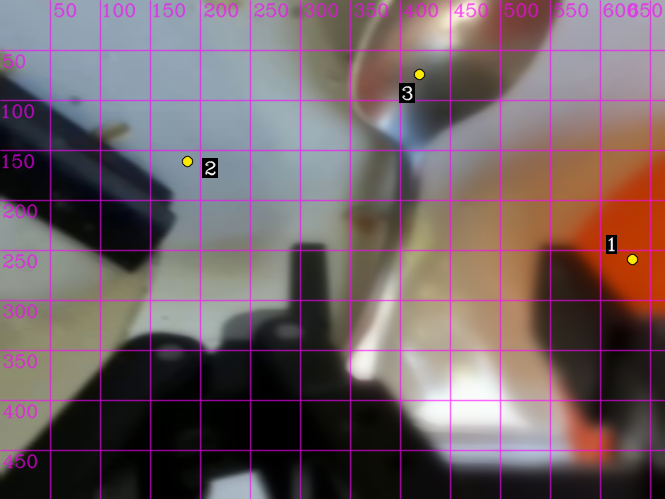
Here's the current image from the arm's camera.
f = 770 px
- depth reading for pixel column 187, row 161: 15.2 cm
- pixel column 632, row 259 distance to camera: 16.5 cm
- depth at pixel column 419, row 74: 14.5 cm
